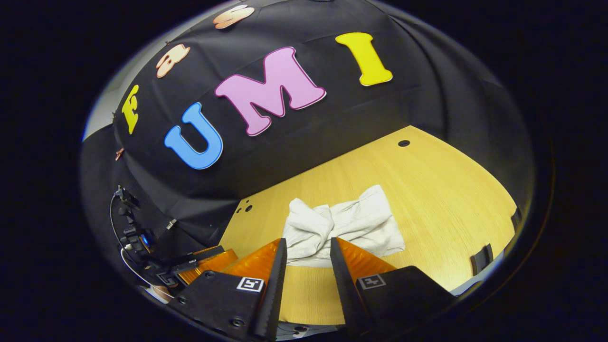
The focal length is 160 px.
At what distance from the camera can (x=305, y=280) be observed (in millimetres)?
287

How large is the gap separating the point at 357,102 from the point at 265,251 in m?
0.68

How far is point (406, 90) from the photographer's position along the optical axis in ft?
1.68

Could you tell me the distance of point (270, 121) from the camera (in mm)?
579

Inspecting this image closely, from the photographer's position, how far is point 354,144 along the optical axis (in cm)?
70.6

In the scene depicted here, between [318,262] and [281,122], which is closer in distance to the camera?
[318,262]

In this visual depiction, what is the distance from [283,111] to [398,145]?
1.716ft

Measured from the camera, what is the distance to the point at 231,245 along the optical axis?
1.857ft

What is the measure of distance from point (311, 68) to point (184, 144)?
26.87 inches

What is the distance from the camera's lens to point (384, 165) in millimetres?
516

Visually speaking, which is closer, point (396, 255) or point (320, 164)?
point (396, 255)

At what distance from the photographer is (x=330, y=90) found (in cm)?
52.0

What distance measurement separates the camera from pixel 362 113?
60.0 centimetres

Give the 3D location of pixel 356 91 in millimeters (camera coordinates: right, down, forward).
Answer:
(216, -398, 530)

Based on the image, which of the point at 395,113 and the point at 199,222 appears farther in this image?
the point at 199,222

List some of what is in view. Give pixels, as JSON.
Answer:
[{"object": "table", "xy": [451, 190]}]

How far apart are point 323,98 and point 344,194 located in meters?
0.43

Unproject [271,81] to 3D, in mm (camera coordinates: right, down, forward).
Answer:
(-125, -400, 464)
